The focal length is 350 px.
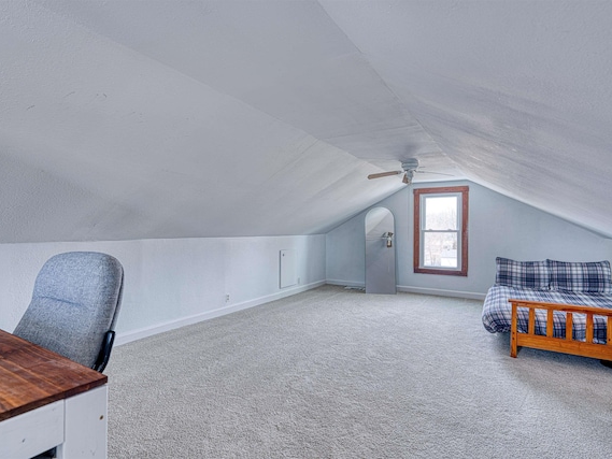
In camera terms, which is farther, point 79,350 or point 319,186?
point 319,186

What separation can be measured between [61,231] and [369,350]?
9.59ft

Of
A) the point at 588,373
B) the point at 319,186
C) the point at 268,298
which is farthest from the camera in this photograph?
the point at 268,298

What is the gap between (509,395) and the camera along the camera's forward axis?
2537mm

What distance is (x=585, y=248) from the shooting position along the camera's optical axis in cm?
524

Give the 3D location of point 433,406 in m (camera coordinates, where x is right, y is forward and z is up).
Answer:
(0.85, 2.35, -1.17)

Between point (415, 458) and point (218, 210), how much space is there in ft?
9.30

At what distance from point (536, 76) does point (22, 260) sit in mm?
3543

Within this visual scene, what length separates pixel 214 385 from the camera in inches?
104

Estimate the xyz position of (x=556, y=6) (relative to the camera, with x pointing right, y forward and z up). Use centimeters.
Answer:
(51, 73, 46)

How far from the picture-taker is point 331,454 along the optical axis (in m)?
1.85

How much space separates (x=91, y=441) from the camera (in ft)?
2.57

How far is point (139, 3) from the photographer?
133 centimetres

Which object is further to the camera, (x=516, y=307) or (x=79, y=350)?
(x=516, y=307)

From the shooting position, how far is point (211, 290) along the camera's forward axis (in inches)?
178

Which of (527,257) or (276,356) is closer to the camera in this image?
(276,356)

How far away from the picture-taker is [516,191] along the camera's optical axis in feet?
13.8

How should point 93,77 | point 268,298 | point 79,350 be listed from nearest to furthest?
point 79,350
point 93,77
point 268,298

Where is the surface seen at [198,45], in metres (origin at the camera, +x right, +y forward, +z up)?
(-0.49, 1.62, 0.84)

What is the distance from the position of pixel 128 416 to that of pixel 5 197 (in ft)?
5.25

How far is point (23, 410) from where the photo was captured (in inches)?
27.4

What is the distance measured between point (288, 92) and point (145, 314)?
283 centimetres

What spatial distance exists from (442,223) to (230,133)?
15.6 ft
